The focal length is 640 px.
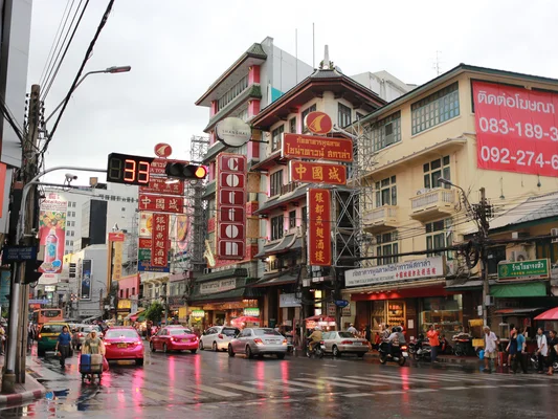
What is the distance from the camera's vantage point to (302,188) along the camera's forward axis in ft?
152

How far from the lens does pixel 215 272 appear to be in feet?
200

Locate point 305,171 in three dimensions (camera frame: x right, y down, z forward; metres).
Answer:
(1.52, -2.22, 36.88)

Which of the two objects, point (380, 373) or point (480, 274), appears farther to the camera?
point (480, 274)

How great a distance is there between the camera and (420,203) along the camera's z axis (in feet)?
115

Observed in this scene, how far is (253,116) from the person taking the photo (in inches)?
2155

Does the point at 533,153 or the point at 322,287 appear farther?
the point at 322,287

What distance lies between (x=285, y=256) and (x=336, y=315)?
9.68 m

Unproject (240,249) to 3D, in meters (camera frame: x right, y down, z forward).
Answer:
(-2.84, 2.96, 46.58)

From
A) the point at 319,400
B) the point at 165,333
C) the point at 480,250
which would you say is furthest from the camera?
the point at 165,333

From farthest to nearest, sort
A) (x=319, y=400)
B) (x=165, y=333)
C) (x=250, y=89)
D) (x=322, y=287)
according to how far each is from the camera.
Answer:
1. (x=250, y=89)
2. (x=322, y=287)
3. (x=165, y=333)
4. (x=319, y=400)

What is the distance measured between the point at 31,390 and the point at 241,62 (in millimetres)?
44417

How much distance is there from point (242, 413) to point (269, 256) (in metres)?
38.6

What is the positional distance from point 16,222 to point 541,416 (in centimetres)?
1438

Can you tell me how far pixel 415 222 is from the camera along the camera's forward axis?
36795mm

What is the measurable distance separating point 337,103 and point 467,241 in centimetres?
1912

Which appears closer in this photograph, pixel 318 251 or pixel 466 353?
pixel 466 353

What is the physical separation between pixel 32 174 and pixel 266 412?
35.1ft

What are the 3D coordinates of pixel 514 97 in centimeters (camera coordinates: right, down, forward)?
(1319, -625, 3587)

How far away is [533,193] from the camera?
115 feet

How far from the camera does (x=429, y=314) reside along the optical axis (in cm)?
3543

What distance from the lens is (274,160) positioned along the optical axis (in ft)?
166

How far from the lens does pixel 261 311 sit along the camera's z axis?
175 ft
